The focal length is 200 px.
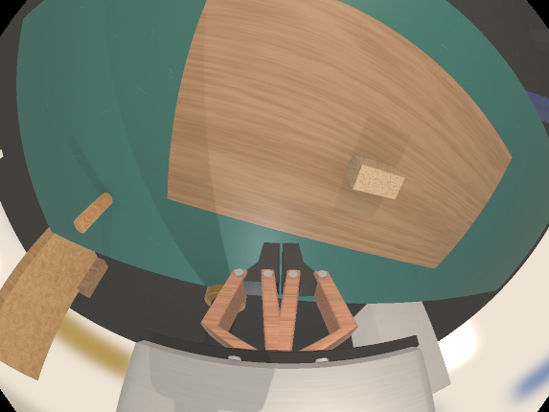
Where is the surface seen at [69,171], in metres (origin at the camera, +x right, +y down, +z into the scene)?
(-0.391, -0.071, 0.245)

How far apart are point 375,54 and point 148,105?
0.276 metres

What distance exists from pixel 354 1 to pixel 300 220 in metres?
0.298

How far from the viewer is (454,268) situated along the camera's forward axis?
36.6cm

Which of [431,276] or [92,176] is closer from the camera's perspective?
[92,176]

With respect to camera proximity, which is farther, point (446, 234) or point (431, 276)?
point (431, 276)

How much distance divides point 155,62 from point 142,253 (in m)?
0.344

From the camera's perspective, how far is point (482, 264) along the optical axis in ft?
1.212

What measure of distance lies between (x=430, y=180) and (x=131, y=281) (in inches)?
84.17

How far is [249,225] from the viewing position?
29.8 centimetres

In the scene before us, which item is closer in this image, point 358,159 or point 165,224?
point 358,159

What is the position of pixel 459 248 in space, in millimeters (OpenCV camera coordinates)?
(426, 94, 325)

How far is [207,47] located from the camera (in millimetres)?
168

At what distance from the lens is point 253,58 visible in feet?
0.581

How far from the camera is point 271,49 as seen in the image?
17.1 cm

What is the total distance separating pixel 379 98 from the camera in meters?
0.192

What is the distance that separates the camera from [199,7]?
0.139 metres

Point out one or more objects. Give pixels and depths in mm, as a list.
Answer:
- cylinder [93, 213]: 231 mm
- box [374, 177]: 209 mm
